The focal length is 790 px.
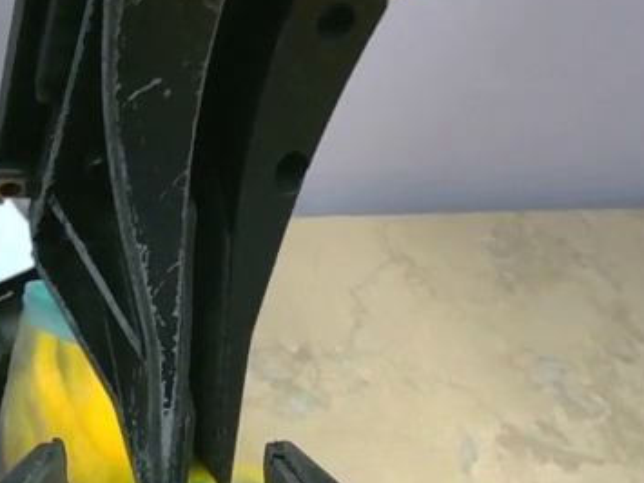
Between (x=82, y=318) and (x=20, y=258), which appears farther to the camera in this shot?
(x=20, y=258)

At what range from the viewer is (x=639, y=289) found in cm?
76.6

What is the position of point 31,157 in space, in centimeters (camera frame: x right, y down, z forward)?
(-7.5, -2.2, 19.6)

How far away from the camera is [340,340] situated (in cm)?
64.0

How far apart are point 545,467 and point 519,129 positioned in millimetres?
362

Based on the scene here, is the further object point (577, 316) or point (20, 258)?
point (577, 316)

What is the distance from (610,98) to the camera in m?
0.829

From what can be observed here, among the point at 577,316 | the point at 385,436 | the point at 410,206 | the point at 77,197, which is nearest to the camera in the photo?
the point at 77,197

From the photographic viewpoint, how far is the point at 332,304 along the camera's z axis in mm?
675

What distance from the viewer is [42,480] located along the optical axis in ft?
0.338

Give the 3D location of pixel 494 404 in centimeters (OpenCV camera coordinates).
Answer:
(12.6, 12.3, 61.6)

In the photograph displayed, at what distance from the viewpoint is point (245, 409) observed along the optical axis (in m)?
0.564

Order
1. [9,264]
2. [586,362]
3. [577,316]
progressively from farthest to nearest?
[577,316] > [586,362] > [9,264]

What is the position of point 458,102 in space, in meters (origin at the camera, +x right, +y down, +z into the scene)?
(0.121, -0.127, 0.780)

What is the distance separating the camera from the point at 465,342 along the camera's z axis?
0.667m

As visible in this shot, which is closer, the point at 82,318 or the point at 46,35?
the point at 46,35

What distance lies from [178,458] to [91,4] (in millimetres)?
98

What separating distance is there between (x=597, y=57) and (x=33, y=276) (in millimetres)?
587

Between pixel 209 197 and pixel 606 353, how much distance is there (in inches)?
22.95

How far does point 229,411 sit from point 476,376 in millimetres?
484

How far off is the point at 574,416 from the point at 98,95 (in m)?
0.535

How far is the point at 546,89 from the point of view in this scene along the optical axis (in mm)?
802

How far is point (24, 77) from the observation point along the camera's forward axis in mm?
178
